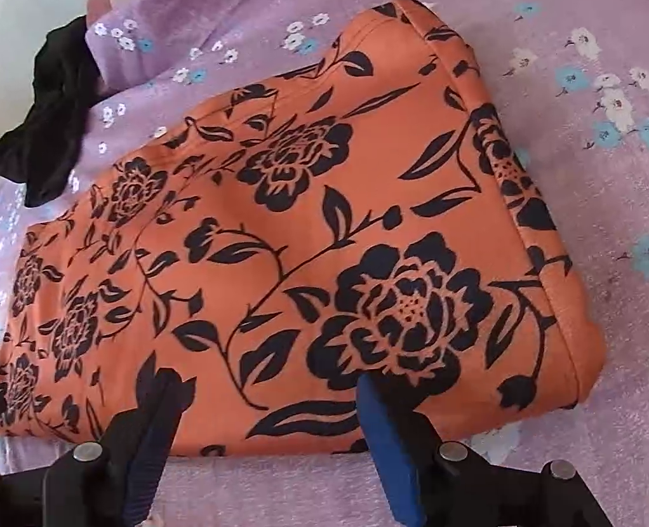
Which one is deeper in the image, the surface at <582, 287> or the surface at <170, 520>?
the surface at <170, 520>

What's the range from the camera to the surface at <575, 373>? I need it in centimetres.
about 10 centimeters

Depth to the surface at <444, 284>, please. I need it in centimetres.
about 13 centimeters

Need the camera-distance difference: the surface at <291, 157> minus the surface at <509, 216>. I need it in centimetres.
about 7 centimeters

